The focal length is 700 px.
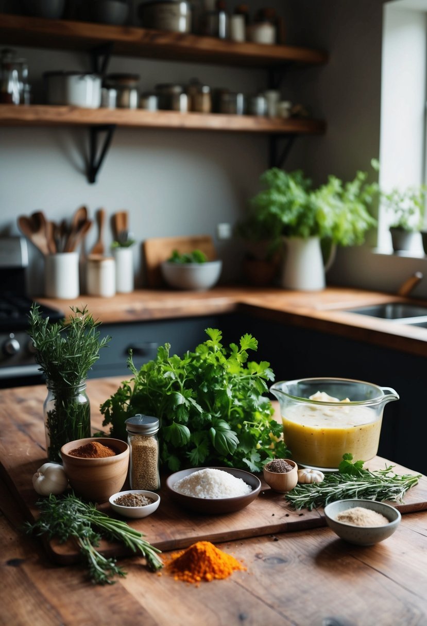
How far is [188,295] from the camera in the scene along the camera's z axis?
3.31 metres

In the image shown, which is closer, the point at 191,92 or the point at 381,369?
the point at 381,369

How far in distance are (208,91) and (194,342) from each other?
124 cm

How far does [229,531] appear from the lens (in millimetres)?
1076

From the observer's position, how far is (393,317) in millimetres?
3158

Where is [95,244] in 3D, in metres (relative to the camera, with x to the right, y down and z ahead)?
(-0.59, -0.34, 3.52)

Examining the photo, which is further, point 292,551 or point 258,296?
point 258,296

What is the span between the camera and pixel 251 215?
12.3ft

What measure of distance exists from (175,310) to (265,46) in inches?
55.3

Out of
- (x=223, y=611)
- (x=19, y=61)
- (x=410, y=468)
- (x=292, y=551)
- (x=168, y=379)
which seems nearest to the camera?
(x=223, y=611)

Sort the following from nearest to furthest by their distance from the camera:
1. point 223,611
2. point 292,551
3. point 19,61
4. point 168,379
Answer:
point 223,611, point 292,551, point 168,379, point 19,61

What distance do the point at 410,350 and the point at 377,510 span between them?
1.34m

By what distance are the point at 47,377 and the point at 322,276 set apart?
2423mm

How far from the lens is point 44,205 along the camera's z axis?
338 cm

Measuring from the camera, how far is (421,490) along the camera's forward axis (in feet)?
4.09

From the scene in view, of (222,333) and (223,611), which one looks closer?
(223,611)

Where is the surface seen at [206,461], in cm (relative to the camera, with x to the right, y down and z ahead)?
(-1, 27, 131)

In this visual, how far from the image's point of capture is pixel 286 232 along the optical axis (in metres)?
3.46

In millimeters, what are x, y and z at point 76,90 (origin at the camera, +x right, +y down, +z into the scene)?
(-589, -956, 3025)

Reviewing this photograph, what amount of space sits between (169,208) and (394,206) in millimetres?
1149

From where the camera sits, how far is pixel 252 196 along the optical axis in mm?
3934

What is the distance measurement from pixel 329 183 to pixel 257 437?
2634mm

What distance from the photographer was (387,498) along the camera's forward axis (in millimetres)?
1179
